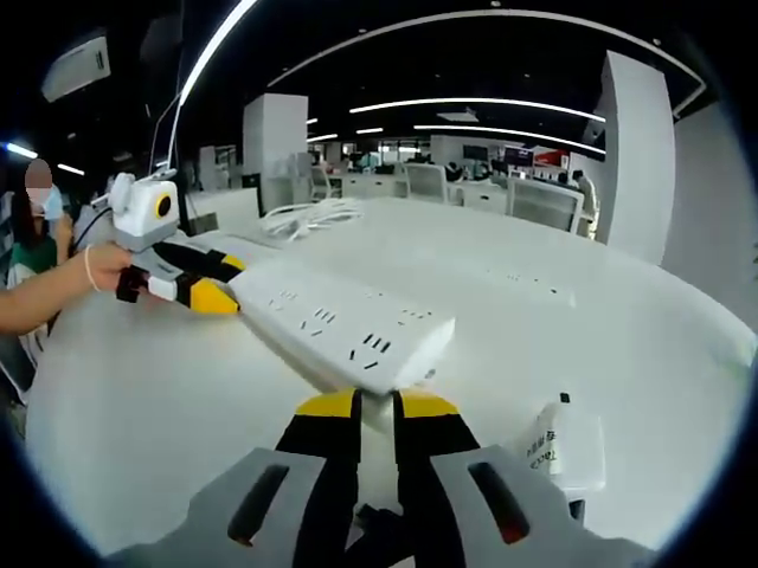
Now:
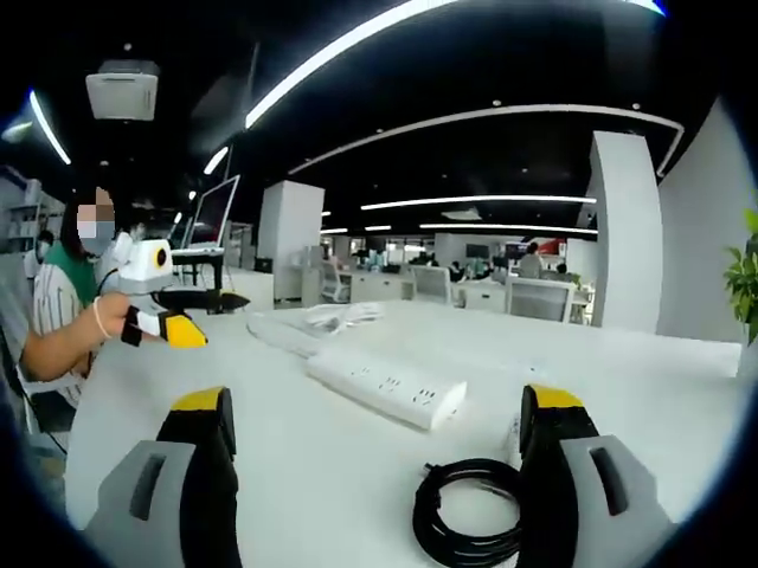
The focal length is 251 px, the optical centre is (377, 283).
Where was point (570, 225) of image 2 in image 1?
[575, 139]
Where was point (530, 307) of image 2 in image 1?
[534, 211]
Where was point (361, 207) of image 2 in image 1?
[350, 110]
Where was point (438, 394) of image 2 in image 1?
[400, 344]
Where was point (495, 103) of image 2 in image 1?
[494, 4]
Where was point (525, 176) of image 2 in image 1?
[527, 82]
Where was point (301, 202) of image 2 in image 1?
[284, 113]
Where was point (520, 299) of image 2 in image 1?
[523, 203]
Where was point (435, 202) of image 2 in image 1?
[429, 103]
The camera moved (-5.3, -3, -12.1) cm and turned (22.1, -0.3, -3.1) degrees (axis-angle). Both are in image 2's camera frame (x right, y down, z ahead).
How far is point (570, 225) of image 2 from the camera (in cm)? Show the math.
In image 1: (575, 139)
Lens distortion: too large to triangulate
Estimated depth ≈ 392.6 cm
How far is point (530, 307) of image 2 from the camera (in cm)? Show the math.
In image 1: (534, 211)
Lens distortion: too large to triangulate
Estimated depth ≈ 132.3 cm
